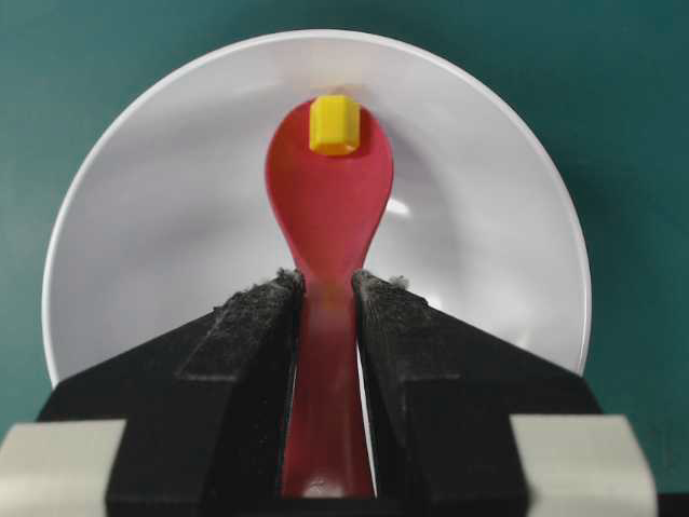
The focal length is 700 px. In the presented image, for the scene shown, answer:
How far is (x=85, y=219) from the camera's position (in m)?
0.21

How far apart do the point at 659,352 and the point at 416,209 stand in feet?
0.34

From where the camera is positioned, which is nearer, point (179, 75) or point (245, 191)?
point (179, 75)

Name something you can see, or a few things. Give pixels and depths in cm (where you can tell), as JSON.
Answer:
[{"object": "block", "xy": [333, 125]}, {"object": "scoop", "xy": [328, 203]}, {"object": "bowl", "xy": [161, 247], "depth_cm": 23.2}]

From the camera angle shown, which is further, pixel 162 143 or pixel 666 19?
pixel 666 19

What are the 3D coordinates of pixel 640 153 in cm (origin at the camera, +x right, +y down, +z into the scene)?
(11.1, -3.9, 26.4)

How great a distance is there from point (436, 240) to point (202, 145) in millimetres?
85

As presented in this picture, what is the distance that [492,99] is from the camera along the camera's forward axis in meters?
0.20

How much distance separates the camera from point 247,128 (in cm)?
23.3

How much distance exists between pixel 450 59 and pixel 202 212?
11.4cm

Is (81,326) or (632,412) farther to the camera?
(632,412)

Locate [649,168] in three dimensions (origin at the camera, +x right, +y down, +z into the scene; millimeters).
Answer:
(114, -33, 263)

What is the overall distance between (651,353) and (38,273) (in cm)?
23.5

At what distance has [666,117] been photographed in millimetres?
265

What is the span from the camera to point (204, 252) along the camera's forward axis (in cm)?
24.4

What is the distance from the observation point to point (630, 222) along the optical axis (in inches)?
10.24

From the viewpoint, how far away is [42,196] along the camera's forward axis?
28.1cm

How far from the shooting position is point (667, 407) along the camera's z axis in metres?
0.25
